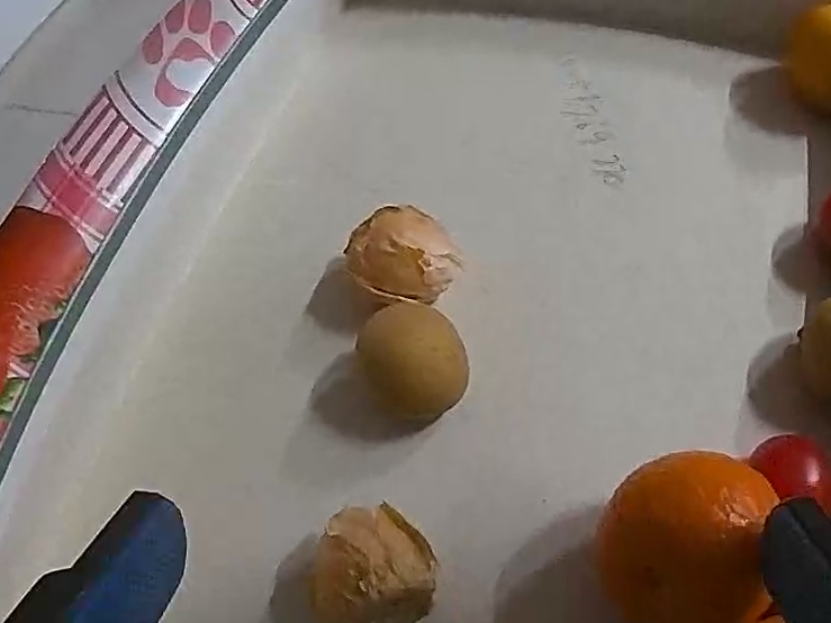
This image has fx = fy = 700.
Operator: Check whether the width of the brown round fruit near 408,349 is under 5 cm.
1) No 2) Yes
Robot: 2
Operator: In three-dimensional space, how far apart are the brown round fruit near 408,349 and the red tomato near 789,461?
1) 8.8 cm 2) 18.1 cm
Robot: 1
Operator: Which is closer: the orange near 677,548, the brown round fruit near 408,349?
1) the brown round fruit 2) the orange
Robot: 2
Operator: what is distance of the red tomato near 789,461 to the camera
1) 6.4 cm 2) 13.4 cm
Robot: 2
